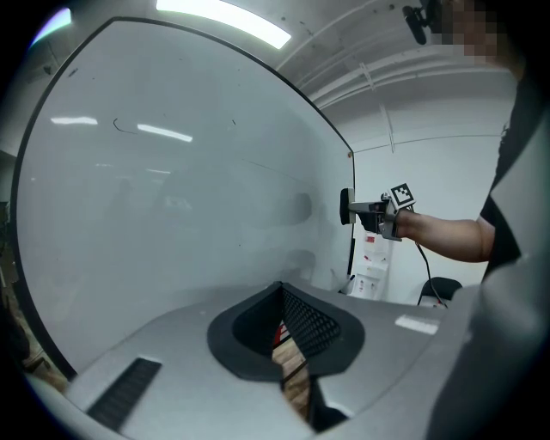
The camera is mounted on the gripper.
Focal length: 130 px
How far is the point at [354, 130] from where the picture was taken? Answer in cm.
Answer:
Roughly 143.3 centimeters from the viewpoint.
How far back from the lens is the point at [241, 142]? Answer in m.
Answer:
The depth is 0.241 meters.
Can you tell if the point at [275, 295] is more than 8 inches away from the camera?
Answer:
No
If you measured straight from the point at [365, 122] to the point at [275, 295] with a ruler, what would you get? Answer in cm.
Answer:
Looks like 215.9 centimeters.
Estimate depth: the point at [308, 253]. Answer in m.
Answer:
0.417 meters.
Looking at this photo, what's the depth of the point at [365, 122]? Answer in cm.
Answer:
Maybe 129.8 centimeters.
